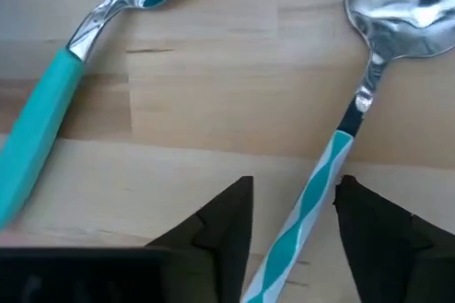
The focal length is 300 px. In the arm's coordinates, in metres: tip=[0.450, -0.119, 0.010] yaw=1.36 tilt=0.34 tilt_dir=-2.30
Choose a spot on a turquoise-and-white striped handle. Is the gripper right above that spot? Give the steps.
Turquoise-and-white striped handle: pixel (272, 274)
Going straight down, the gripper lands at: (296, 183)
Offset right in the image ≈ -0.004 m
Offset up in the image ≈ -0.028 m
Image right, in the arm's axes = (cos(yaw), sin(yaw)) = (cos(1.36), sin(1.36)) = (0.209, 0.978)
Image up, in the arm's axes = (-sin(yaw), cos(yaw)) = (-0.978, 0.209)
Move = offset right * image right + offset up * image up = -0.004 * (0.209, 0.978) + (-0.028) * (-0.978, 0.209) = (0.027, -0.010) m
Goal = tip + move = (0.450, -0.119) + (0.027, -0.010) = (0.477, -0.129) m
Distance to move = sqrt(0.027^2 + (-0.010)^2) = 0.029 m
Lined up (within 0.02 m)? 0.029 >= 0.02, so no
